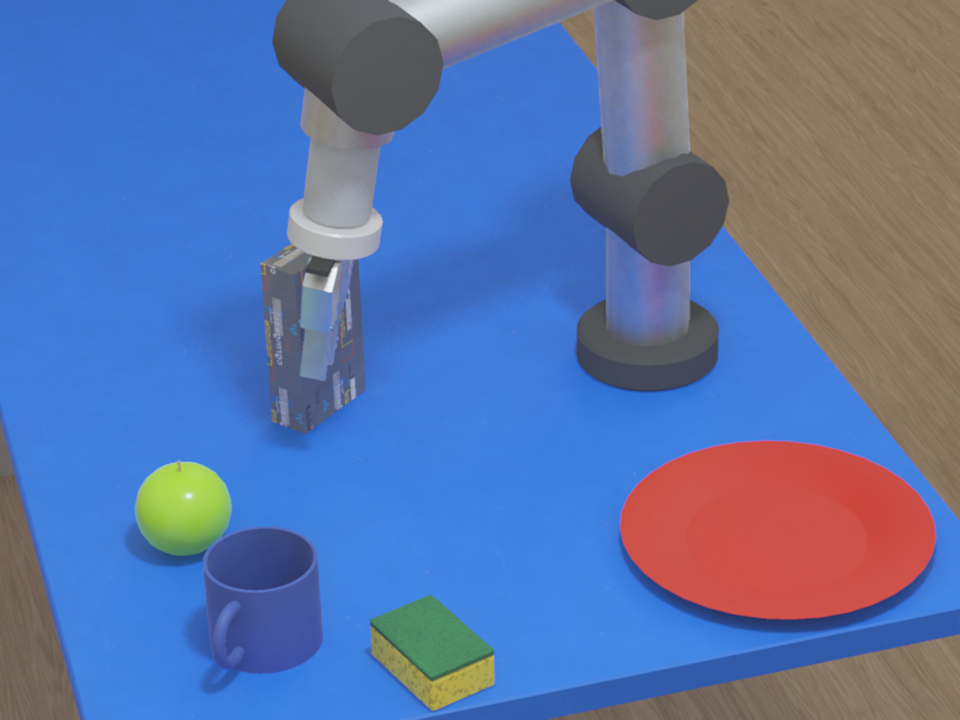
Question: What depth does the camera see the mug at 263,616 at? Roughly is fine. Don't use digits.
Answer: Seven feet

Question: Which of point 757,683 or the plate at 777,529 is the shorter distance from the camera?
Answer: The plate at 777,529

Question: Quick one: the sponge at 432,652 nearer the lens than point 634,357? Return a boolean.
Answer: True

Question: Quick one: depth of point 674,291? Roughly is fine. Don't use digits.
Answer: Eight feet

